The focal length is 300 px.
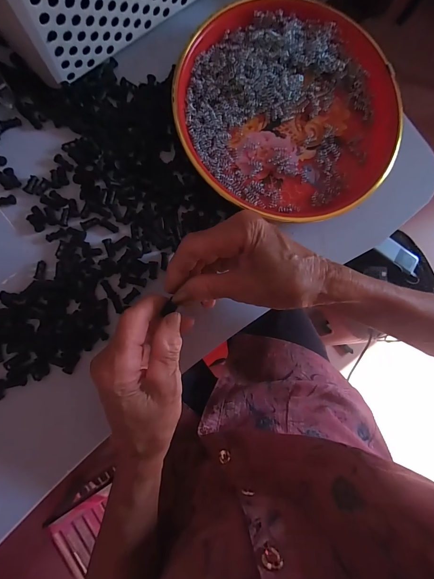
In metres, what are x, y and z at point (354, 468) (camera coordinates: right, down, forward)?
(0.110, 0.143, 0.237)

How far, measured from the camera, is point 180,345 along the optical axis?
22.9cm

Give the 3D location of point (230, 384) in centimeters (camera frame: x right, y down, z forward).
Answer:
(2.2, 14.8, 46.3)

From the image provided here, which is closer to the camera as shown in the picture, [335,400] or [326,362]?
[335,400]

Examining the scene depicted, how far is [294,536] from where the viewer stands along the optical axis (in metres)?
0.205

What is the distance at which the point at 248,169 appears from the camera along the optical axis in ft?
0.962

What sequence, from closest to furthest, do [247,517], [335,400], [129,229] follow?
[247,517] < [129,229] < [335,400]

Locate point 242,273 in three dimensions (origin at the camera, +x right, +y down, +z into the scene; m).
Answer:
(0.018, -0.012, 0.214)

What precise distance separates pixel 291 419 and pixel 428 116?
5.368 ft

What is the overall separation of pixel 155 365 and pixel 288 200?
20.1 cm

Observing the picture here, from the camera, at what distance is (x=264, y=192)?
0.957 ft

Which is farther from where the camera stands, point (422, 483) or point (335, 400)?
point (335, 400)

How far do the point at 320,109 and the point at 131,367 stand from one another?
30.8 cm

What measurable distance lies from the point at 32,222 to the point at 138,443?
0.682 ft

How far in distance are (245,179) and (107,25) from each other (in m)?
0.173

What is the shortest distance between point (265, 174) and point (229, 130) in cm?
5.7

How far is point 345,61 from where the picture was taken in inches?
11.73

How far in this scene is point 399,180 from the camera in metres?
0.310

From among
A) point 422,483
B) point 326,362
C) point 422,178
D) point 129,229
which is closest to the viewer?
point 422,483

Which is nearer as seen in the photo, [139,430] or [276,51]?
[139,430]

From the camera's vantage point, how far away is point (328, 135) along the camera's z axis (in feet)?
0.994

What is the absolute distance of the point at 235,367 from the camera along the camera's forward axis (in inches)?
19.04

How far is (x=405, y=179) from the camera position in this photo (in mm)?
311
